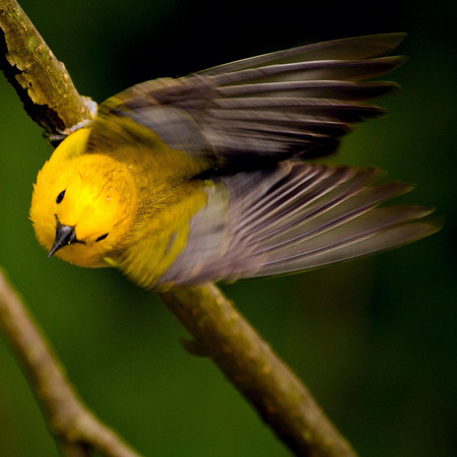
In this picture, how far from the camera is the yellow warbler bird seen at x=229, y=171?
0.229 metres

